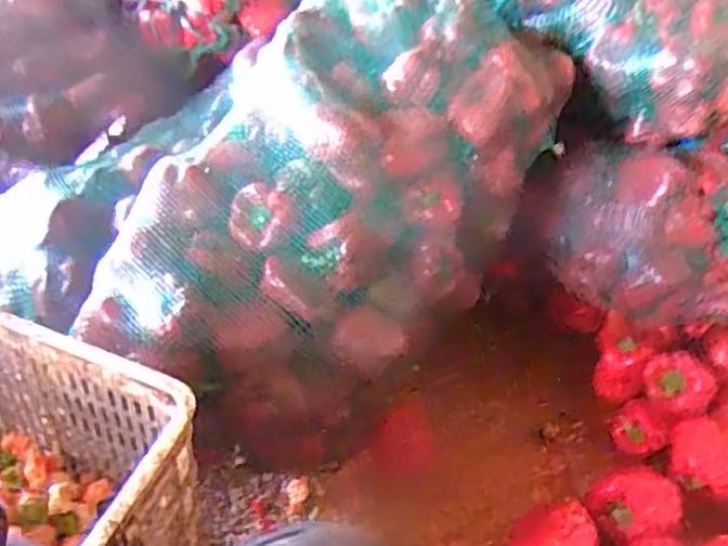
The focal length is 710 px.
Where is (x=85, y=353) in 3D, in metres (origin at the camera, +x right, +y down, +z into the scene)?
(-0.293, 0.085, 0.746)

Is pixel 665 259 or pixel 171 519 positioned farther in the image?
pixel 665 259

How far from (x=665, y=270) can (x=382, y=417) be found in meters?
0.481

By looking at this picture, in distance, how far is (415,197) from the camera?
96.6cm

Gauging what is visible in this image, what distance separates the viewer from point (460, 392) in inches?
40.39

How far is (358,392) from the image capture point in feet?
2.968

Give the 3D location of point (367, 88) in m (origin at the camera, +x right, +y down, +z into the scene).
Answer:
(0.005, -0.249, 0.974)

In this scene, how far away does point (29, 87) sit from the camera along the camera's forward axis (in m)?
1.365

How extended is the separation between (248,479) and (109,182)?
0.490 metres

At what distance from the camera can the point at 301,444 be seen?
939 mm

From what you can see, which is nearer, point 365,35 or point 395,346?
point 395,346

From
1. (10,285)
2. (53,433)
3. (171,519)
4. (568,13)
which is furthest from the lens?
(568,13)

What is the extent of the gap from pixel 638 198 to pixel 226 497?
0.738 meters

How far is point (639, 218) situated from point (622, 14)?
0.325 meters

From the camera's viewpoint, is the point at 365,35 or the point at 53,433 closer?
the point at 53,433

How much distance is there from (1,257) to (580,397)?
1.017 meters

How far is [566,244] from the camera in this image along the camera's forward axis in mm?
1163

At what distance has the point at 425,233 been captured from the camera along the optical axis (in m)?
0.960

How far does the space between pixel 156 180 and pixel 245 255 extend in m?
0.155

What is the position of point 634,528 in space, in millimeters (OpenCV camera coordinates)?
(347, 328, 905)

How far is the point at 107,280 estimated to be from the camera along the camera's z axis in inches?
32.24

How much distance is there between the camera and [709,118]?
1.059 m

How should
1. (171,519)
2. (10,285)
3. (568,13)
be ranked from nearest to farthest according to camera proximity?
(171,519)
(10,285)
(568,13)
